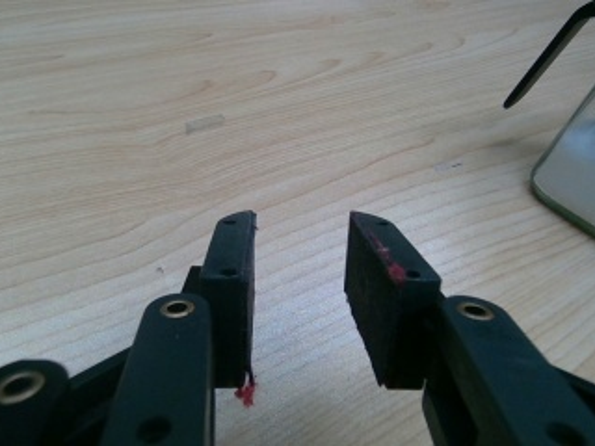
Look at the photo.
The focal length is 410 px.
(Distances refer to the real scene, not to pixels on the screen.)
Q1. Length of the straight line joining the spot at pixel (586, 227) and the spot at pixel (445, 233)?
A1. 69 millimeters

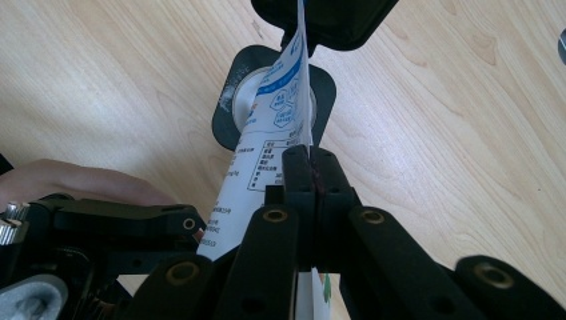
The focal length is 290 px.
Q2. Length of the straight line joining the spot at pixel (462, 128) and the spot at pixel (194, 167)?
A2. 272 millimeters

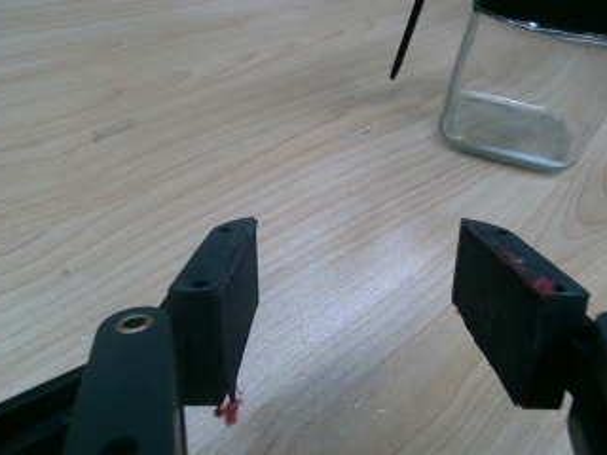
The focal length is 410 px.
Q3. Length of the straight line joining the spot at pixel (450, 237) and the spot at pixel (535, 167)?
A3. 71 millimeters

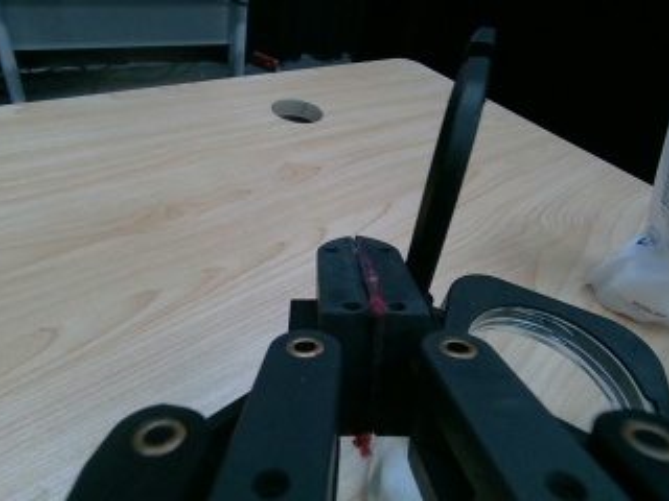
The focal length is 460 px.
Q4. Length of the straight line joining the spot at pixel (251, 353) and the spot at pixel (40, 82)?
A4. 1585 millimeters

